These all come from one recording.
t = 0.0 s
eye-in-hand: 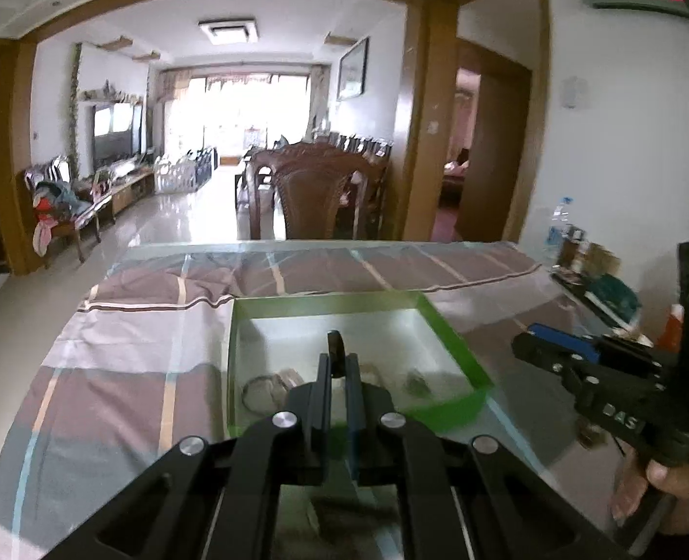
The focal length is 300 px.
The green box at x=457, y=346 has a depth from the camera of 0.35 m.
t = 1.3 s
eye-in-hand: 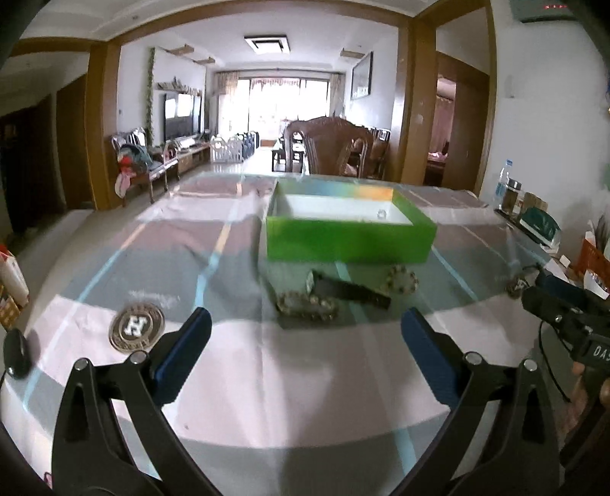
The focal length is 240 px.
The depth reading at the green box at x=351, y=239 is 0.34 m.
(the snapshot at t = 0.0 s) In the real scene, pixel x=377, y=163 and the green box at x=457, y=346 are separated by 2.47 m, point to point.
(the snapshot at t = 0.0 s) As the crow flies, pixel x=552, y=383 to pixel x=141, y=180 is 4.88 m.
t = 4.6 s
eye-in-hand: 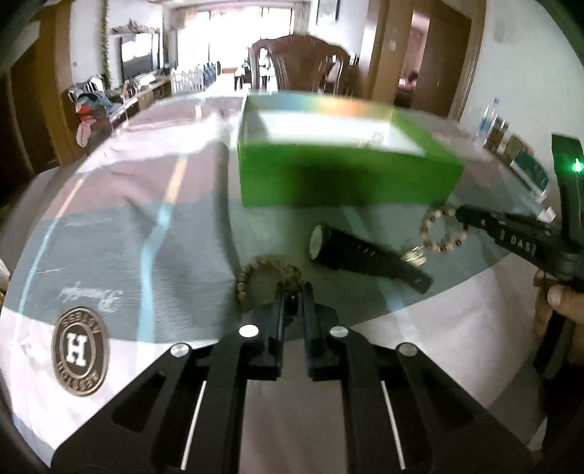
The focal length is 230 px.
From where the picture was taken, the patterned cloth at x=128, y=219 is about 0.20 m away.
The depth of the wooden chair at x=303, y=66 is 0.78 m.
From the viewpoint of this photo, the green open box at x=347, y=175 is 0.21 m away.
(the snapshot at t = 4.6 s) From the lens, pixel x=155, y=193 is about 0.23 m away.
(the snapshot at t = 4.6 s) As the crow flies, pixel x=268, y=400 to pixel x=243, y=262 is 0.11 m.
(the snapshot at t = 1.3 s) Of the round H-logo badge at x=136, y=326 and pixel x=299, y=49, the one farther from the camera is pixel x=299, y=49.
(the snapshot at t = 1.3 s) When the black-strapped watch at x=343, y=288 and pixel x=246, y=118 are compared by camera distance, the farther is pixel x=246, y=118.
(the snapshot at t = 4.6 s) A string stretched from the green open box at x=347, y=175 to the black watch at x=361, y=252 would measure 0.08 m.
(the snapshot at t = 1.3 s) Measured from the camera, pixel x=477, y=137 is 2.26 m away.
